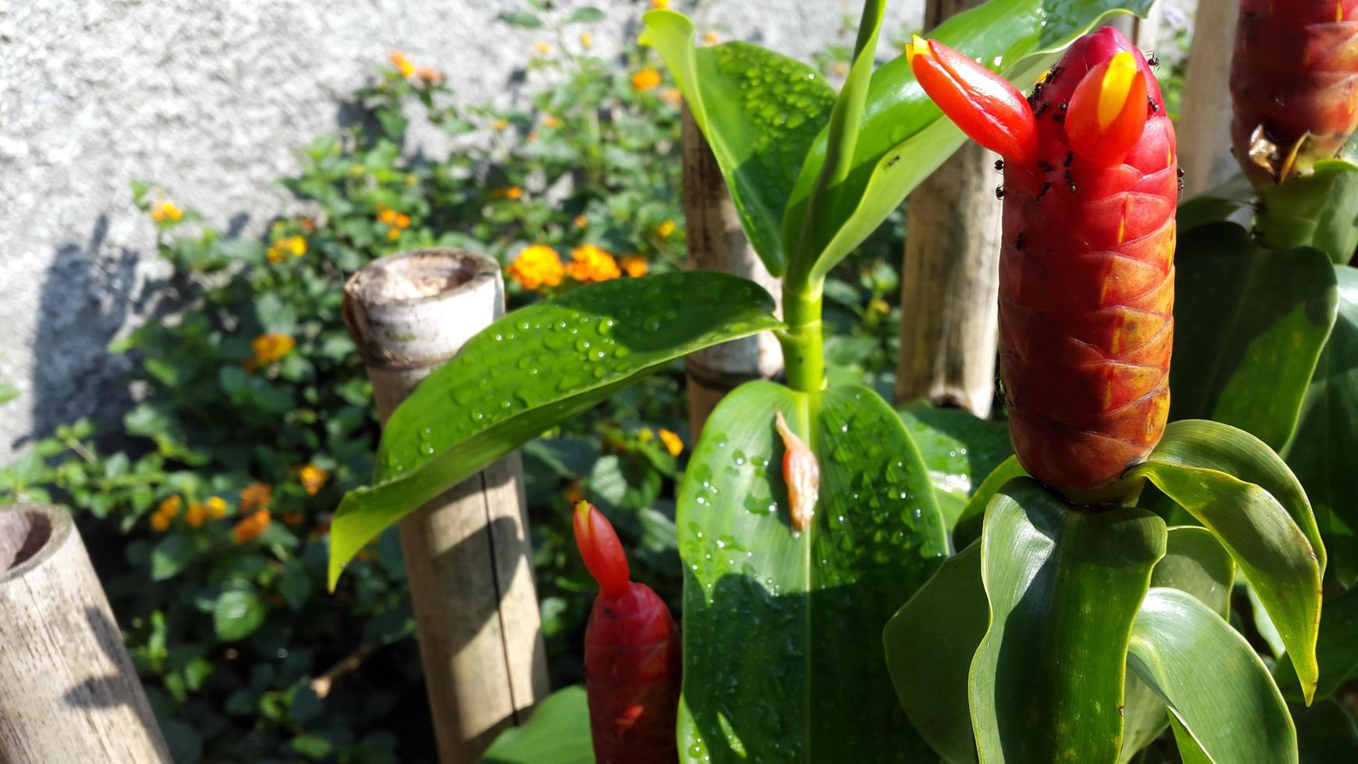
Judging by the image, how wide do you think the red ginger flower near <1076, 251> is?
4.4 centimeters
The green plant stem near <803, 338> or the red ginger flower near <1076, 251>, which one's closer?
the red ginger flower
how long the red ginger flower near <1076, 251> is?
11.3 centimeters
